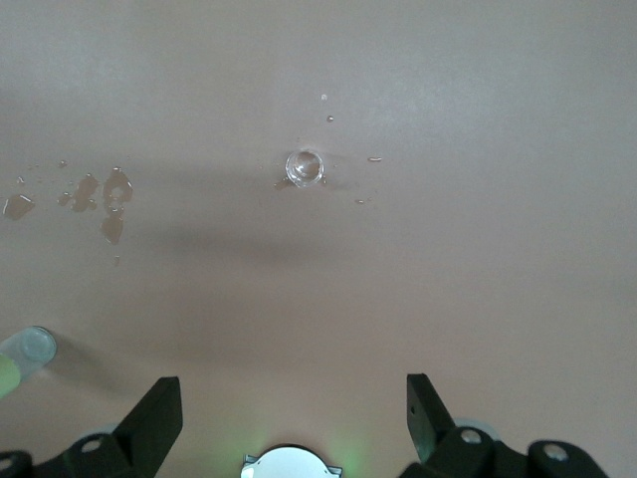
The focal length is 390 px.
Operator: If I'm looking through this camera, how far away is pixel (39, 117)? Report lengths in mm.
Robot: approximately 577 mm
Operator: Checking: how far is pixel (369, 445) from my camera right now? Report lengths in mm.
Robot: approximately 709 mm
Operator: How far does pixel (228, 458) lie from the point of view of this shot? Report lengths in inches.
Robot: approximately 28.9 in
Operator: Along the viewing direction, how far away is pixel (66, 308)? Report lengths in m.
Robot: approximately 0.662 m
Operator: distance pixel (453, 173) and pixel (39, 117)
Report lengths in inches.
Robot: approximately 24.8 in
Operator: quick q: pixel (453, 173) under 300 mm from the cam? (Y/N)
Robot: N
